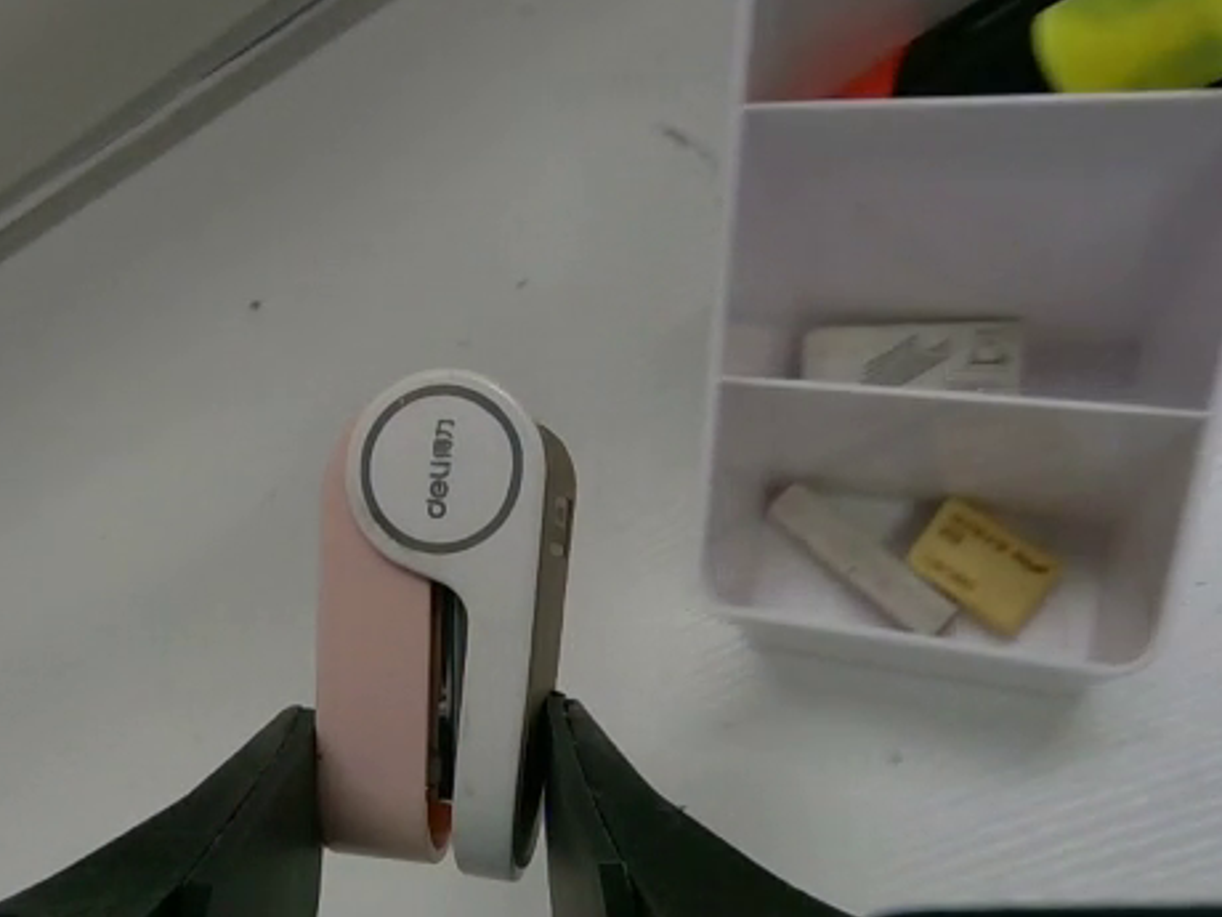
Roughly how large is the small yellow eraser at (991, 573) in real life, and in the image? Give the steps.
Physical size ≈ 3.3 cm
Opposite edges: (927, 530), (1040, 605)
Apparent size = sqrt((1040 - 927)^2 + (605 - 530)^2) = 136 px
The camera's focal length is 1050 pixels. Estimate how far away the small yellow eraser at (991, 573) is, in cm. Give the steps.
Depth = focal length * physical size / apparent size = 1050 * 3.3 / 136 = 25.5 cm
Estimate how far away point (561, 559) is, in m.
0.141
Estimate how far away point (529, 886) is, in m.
0.318
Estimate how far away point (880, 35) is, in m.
0.238
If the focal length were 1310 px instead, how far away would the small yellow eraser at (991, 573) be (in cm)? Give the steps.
Depth = focal length * physical size / apparent size = 1310 * 3.3 / 136 = 31.8 cm
